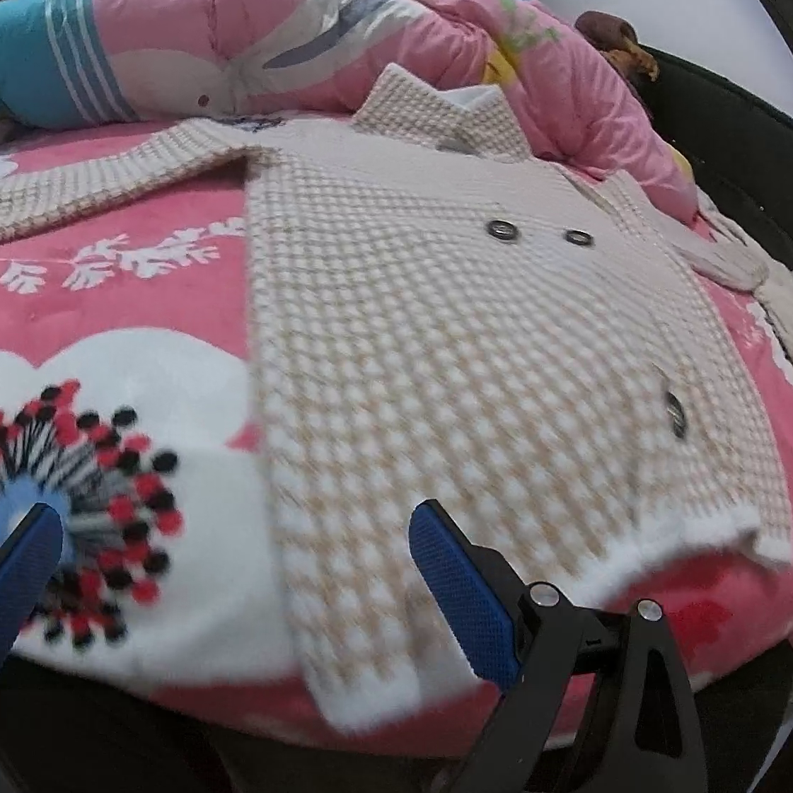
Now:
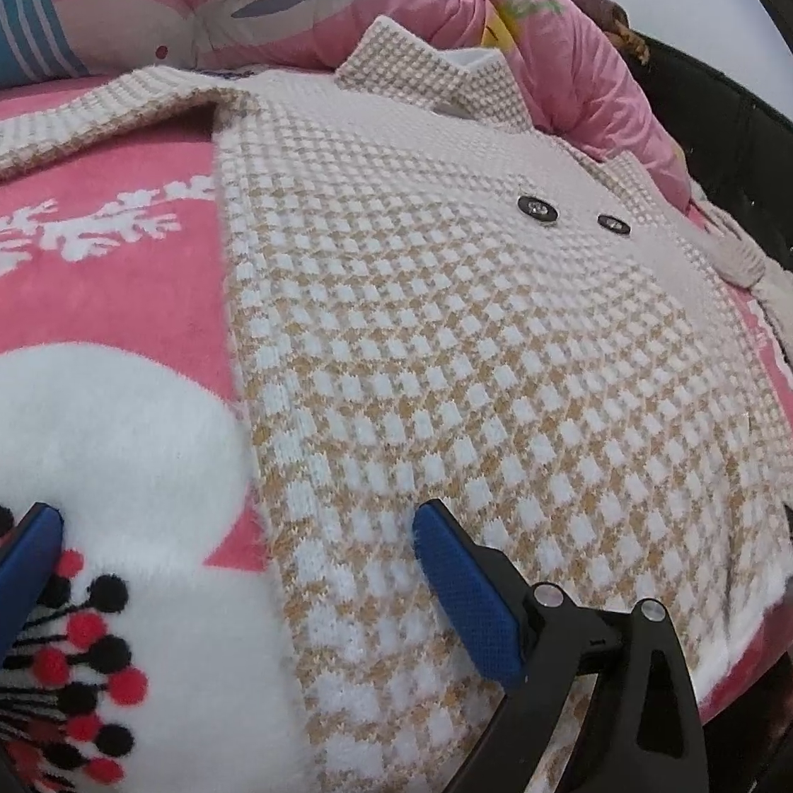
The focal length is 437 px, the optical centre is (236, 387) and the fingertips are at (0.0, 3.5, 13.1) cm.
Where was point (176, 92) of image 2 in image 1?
[215, 149]
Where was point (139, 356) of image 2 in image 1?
[192, 336]
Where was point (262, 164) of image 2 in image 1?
[279, 208]
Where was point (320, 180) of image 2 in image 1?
[321, 218]
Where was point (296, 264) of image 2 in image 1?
[295, 280]
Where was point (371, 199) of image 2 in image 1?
[358, 232]
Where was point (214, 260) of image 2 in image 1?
[242, 279]
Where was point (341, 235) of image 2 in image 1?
[331, 259]
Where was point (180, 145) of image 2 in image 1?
[219, 192]
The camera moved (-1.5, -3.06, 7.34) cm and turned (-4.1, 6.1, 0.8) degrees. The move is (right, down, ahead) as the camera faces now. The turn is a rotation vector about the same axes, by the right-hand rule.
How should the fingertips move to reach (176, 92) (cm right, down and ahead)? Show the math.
Match in image 1: (215, 149)
Lens distortion: too large to triangulate
Depth by eye ≈ 23.2 cm
Right of the camera ≈ -3.9 cm
Down from the camera ≈ -19.0 cm
From the fingertips = (right, down, depth) - fingertips = (-3.9, -19.0, 23.2) - (0.0, 3.5, 13.1) = (-3.9, -22.5, 10.1) cm
Is that point where the fingertips would close? no
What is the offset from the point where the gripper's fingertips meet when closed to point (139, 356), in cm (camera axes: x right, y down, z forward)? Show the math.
Match in image 1: (192, 336)
Lens distortion: small
Corrected for the turn = (192, 336) rotated by (4.1, -6.1, -0.8) degrees = (143, 304)
Disparity in y = 304 - 356 = -52 px
Pixels from centre = 304 - 387 = -83 px
Depth = (focal length · move down - pixels from centre · move ahead) / disparity = (437 · (-3.06) - (-83) · 7.34) / (-52) = (-1337.22 - (-609.22)) / (-52) = -728 / (-52) = 14.0 cm
Right of the camera = (x - centre x) · depth / focal length = (139 - 236) · 14.0 / 437 = -3.1 cm
Down from the camera = (y - centre y) · depth / focal length = (356 - 387) · 14.0 / 437 = -1.0 cm
From the fingertips = (right, down, depth) - fingertips = (-3.1, -1.0, 14.0) - (0.0, 3.5, 13.1) = (-3.1, -4.5, 0.9) cm
Is that point where the fingertips would close? no
